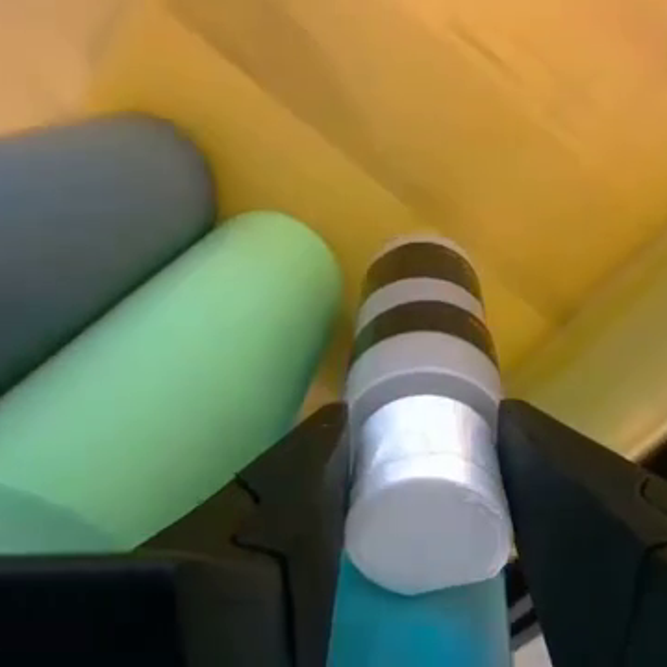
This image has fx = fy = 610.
**For someone opposite the camera, to bring the green bottle at x=141, y=388 closer to the white cap at x=427, y=528, should I say move it to your left or right?**
Left

**If a line-scan sensor read this frame column by column starting from the right edge, which would it capture first, the white cap at x=427, y=528 or the green bottle at x=141, y=388?**
The white cap

**Using screen coordinates where y increases downward, is the dy needed to move a cursor from the green bottle at x=141, y=388 to the white cap at x=427, y=528 negative or positive?**
Positive

**With y measured upward from the image's bottom edge, is the y of the green bottle at x=141, y=388 less than the y of the white cap at x=427, y=528?**
No

